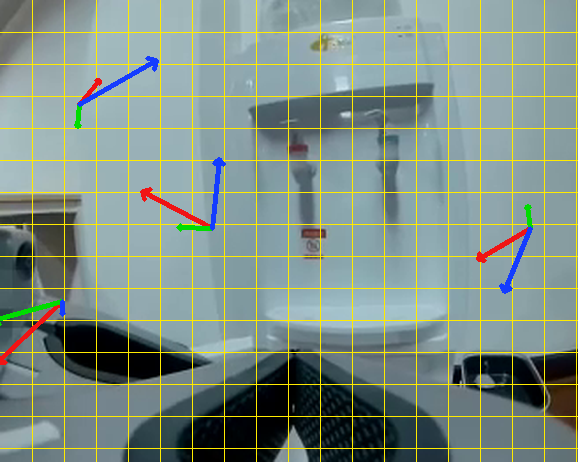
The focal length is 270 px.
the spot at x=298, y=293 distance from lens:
0.368 metres
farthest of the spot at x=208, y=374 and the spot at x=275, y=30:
the spot at x=275, y=30
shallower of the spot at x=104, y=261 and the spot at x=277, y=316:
the spot at x=277, y=316
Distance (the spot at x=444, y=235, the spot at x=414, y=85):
0.185 metres
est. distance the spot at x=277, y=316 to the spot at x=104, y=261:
0.654 metres
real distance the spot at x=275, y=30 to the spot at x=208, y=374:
0.480 metres
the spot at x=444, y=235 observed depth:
0.290 metres
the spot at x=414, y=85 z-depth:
0.273 metres
